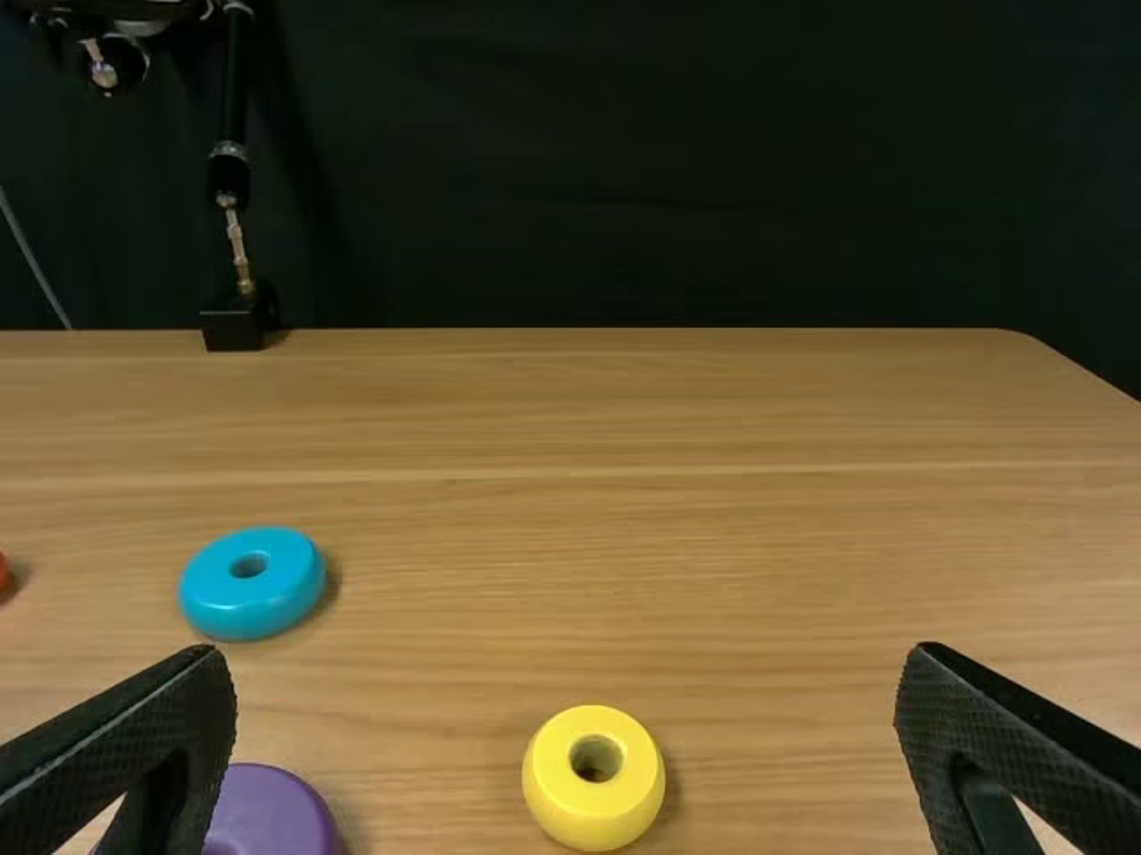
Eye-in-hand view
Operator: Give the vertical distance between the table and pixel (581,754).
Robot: 16 millimetres
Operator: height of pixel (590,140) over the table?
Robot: 145 millimetres
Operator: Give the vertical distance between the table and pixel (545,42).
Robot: 225 millimetres
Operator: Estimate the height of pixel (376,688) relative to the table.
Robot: 0 millimetres
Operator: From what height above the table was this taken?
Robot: 237 millimetres
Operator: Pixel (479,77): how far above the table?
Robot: 196 millimetres
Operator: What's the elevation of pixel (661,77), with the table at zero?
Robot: 199 millimetres
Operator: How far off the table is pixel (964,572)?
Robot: 0 millimetres
